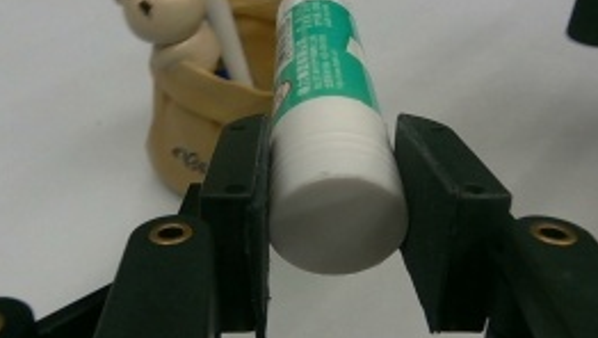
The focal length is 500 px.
<question>Which is more close to camera, the tan pen holder at column 176, row 135 or the point at column 475, row 133?</question>
<answer>The tan pen holder at column 176, row 135 is in front.</answer>
<question>Estimate how far from the lens the point at column 400, row 316 is. I need it in inches.</question>
<answer>I'd say 8.0 in.</answer>
<question>Not the pixel distance, the real one: how far is the point at column 3, row 188 from the tan pen holder at column 176, row 135? I need it in inches.</question>
<answer>It comes to 3.6 in.</answer>
<question>As seen in the photo, which lies farther from the camera: the point at column 140, row 21 or the point at column 128, row 195?</question>
<answer>Probably the point at column 128, row 195.</answer>
<question>Could you tell me how far apart the point at column 400, row 316 and the point at column 158, row 94 really are? I need it in inches.</question>
<answer>The distance is about 5.2 in.</answer>
<question>How far into the scene is the point at column 3, row 188, counting from the camera? I need it in inches.</question>
<answer>It's about 8.8 in away.</answer>
